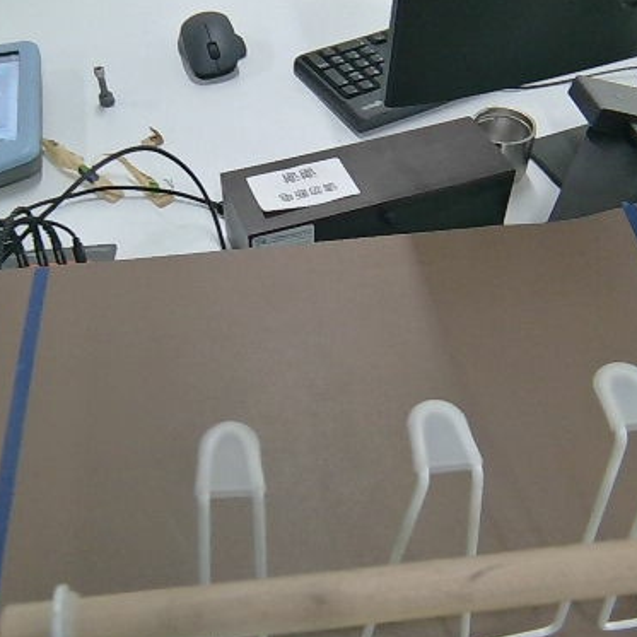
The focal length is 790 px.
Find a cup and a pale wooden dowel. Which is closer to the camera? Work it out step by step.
Cup: at (511, 132), depth ≈ 70.7 cm
Pale wooden dowel: at (424, 590), depth ≈ 19.6 cm
Depths: 19.6 < 70.7
Answer: pale wooden dowel
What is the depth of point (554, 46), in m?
0.584
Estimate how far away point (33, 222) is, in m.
0.590
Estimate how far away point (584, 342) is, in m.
0.470
